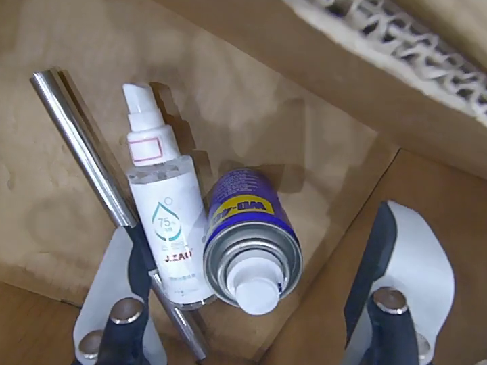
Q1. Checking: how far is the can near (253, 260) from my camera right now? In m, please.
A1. I'd estimate 0.139 meters.

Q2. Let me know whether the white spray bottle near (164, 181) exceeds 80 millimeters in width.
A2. no

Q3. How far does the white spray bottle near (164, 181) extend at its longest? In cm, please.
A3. I make the white spray bottle near (164, 181) about 14.1 centimeters.

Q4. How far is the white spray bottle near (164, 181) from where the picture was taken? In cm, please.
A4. It's 18.3 centimeters away.

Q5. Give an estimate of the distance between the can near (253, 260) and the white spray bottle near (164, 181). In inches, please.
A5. That's roughly 3.0 inches.

